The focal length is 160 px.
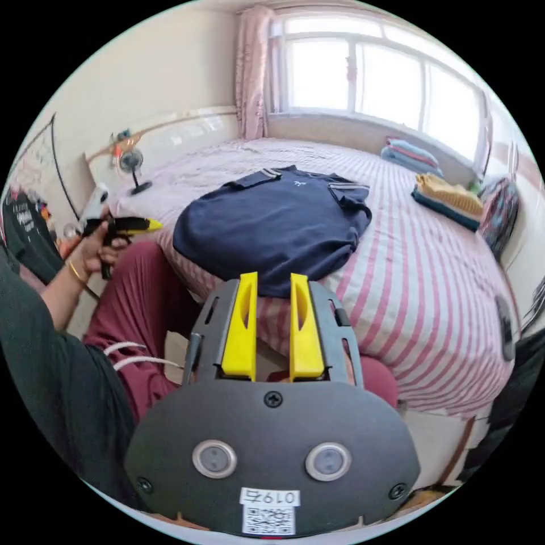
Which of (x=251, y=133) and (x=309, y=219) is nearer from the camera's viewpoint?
(x=309, y=219)

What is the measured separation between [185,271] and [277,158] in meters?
1.195

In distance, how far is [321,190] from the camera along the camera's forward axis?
61.8 cm

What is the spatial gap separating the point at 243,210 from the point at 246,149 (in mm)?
1659

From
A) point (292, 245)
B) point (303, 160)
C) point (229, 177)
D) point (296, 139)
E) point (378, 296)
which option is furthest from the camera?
point (296, 139)

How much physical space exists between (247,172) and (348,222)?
778mm

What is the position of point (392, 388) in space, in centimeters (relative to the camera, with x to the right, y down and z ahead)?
(20.3, 19.1, 18.9)

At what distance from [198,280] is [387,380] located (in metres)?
0.554

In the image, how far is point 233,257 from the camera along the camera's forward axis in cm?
38.5

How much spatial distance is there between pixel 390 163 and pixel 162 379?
7.354 feet

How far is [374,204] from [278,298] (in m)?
0.571

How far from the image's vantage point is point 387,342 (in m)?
0.247

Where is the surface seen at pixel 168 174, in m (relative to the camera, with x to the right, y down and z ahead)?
(-1.014, -0.977, 1.132)

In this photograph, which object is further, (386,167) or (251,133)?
(251,133)

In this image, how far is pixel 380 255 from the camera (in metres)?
0.355

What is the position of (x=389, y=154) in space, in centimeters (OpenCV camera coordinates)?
(129.5, -137.8, 118.0)

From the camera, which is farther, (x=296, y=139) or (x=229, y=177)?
(x=296, y=139)

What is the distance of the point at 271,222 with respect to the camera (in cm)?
45.2

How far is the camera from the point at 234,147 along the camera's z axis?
1.619 metres

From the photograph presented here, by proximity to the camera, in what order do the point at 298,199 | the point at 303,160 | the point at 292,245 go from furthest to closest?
the point at 303,160
the point at 298,199
the point at 292,245

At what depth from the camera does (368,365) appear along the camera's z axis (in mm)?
221

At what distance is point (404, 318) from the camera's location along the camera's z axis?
24.4 cm

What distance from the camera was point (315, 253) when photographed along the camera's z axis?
0.327 m
